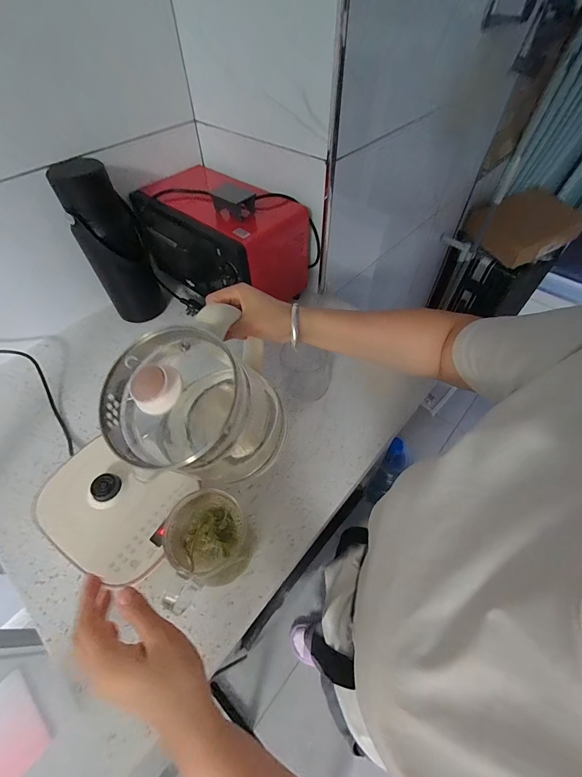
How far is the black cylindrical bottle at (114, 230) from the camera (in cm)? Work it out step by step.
Endpoints: (72, 158), (147, 321)
Physical span ≈ 34.0 cm
Span in the image = √((147 − 72)² + (321 − 158)²) = 179 px
Focal length ≈ 330 px
Depth = focal length × physical span ÷ span in the image = 330 × 34.0 ÷ 179 = 62.7 cm
